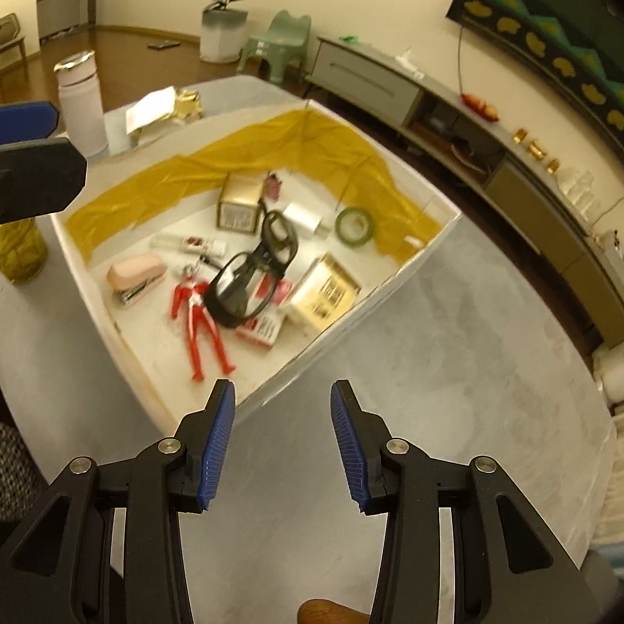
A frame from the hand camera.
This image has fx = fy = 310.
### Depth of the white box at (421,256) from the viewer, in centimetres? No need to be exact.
21 centimetres from the camera.

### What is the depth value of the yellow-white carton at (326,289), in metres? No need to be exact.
Estimated at 0.28 metres.

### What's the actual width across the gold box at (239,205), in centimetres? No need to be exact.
Close to 4 centimetres.

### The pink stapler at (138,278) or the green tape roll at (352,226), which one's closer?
The pink stapler is nearer.

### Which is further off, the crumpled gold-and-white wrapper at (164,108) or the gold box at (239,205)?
I'd go with the crumpled gold-and-white wrapper.

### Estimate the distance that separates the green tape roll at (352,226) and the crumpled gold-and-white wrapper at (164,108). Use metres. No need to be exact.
They're about 0.32 metres apart.

